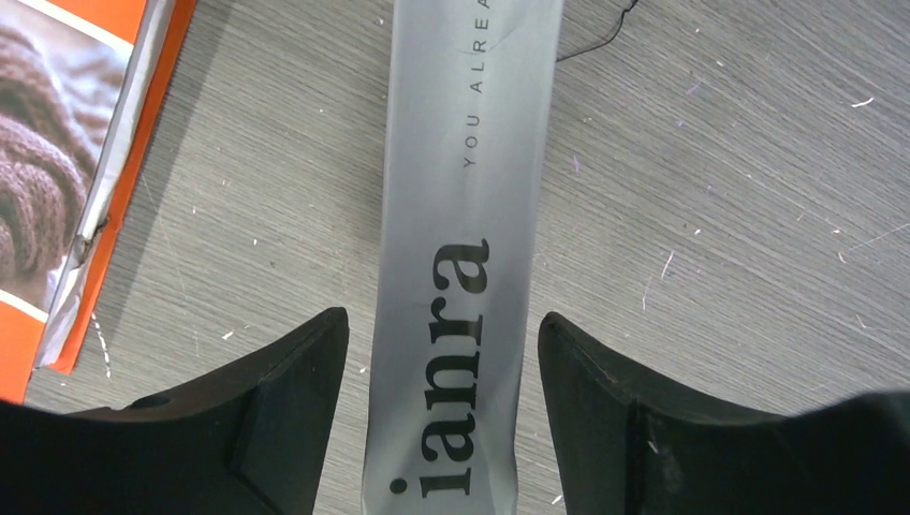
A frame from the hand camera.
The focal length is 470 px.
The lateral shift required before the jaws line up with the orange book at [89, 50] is 14.7 cm left.
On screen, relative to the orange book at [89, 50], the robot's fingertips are lower.
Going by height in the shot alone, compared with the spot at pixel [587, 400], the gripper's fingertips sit higher.
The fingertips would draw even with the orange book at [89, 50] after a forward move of 10.9 cm.
